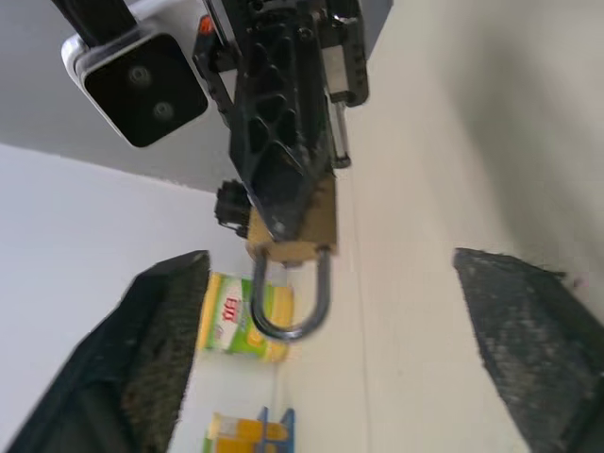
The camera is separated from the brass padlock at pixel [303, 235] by 9.8 cm.
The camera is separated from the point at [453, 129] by 28.3 cm.
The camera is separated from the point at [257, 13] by 11.8 cm.
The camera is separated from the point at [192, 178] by 85.7 cm.
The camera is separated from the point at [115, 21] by 13.5 cm.
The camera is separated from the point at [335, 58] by 12.3 cm.
